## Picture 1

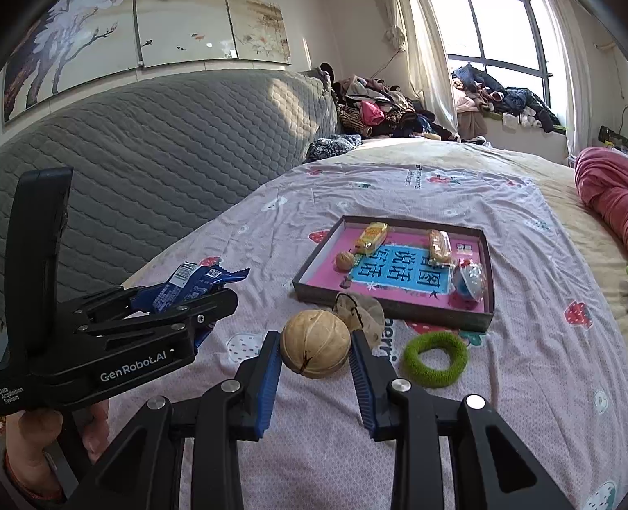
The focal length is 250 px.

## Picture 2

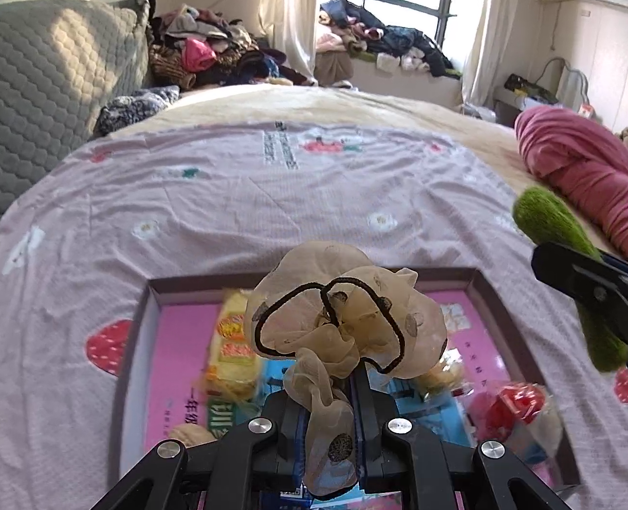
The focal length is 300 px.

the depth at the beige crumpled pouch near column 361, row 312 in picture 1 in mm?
282 mm
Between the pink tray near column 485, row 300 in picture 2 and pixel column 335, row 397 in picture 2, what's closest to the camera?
Pixel column 335, row 397 in picture 2
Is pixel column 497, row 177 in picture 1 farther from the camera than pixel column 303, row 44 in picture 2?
No
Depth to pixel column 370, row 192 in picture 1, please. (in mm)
680 mm
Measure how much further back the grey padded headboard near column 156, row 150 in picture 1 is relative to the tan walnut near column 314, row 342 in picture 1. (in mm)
519 mm
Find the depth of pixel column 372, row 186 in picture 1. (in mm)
728 mm
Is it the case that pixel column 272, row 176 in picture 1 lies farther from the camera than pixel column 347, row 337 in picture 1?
Yes
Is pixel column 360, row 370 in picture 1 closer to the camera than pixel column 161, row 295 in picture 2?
Yes
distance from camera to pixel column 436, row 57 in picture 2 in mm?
2119 mm
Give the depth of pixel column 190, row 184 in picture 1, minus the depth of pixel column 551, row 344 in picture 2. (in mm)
522 mm
